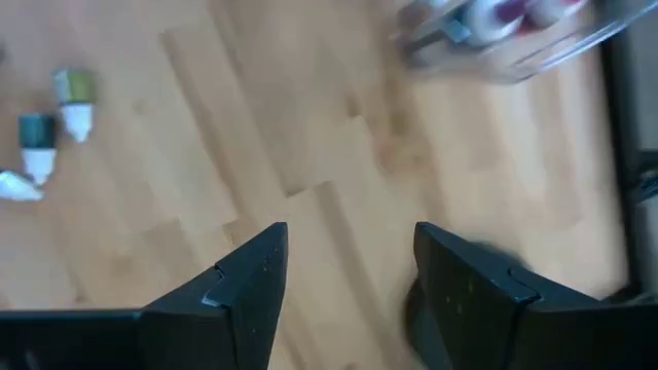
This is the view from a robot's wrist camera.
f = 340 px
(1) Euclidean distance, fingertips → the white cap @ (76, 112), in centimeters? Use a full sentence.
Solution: The white cap @ (76, 112) sits 22.7 cm from the gripper's fingertips.
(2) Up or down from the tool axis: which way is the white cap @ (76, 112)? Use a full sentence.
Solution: In the gripper's frame, the vertical direction toward the white cap @ (76, 112) is up.
